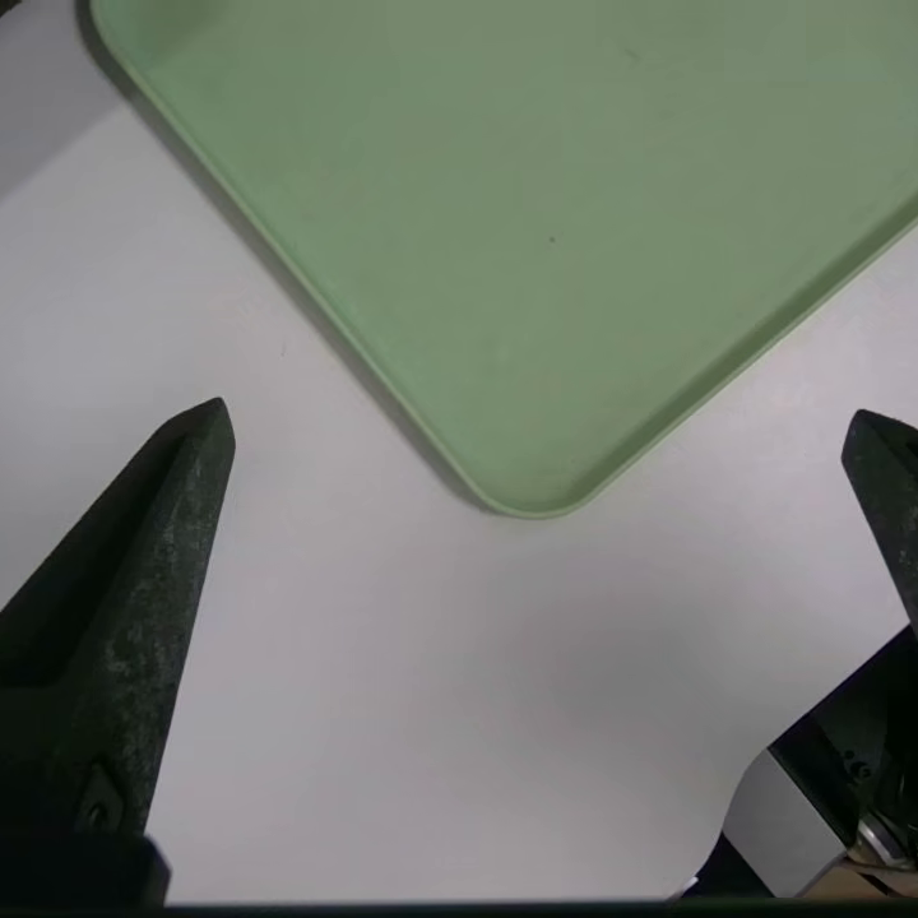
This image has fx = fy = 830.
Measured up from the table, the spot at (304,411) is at 0 millimetres.
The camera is 327 millimetres above the table.
